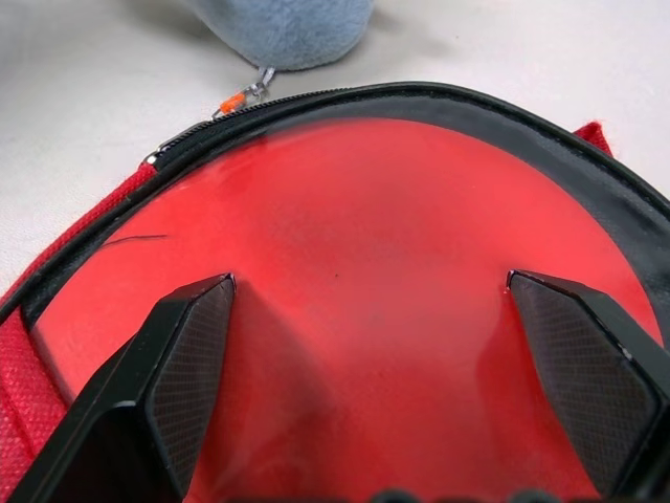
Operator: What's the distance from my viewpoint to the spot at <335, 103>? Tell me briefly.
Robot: Along the camera's viewing axis, the spot at <335, 103> is 13.7 cm out.
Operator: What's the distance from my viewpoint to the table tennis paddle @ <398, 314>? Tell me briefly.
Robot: Along the camera's viewing axis, the table tennis paddle @ <398, 314> is 10.3 cm out.
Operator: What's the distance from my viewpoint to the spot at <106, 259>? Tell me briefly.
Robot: Along the camera's viewing axis, the spot at <106, 259> is 10.4 cm out.
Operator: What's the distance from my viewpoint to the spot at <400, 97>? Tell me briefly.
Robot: Along the camera's viewing axis, the spot at <400, 97> is 14.3 cm out.
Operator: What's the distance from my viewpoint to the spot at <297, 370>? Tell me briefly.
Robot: Along the camera's viewing axis, the spot at <297, 370> is 9.6 cm out.
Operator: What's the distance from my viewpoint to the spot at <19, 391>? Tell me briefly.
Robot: Along the camera's viewing axis, the spot at <19, 391> is 8.5 cm out.
